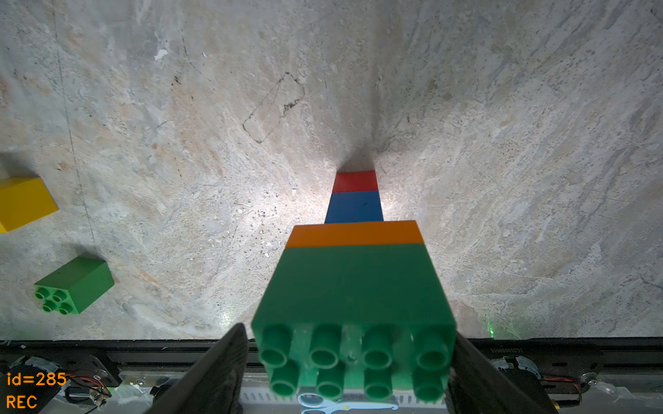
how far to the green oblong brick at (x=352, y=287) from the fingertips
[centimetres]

approximately 2.9 cm

